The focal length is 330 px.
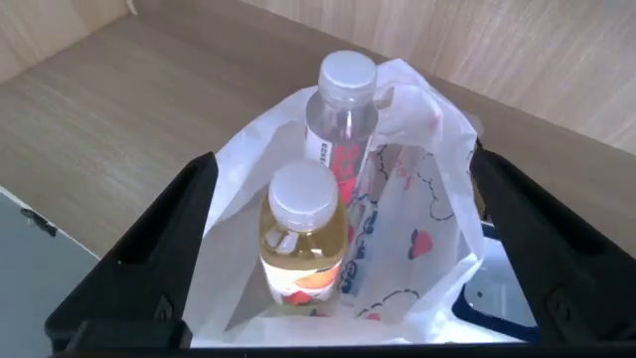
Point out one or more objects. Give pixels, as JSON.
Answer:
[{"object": "white plastic shopping bag", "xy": [417, 199]}, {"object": "red label", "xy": [343, 119]}]

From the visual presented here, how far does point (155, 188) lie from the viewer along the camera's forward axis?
1.119 ft

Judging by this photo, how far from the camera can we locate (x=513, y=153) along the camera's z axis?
42.2 centimetres

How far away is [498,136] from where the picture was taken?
43.4 centimetres

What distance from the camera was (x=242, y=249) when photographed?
0.30m
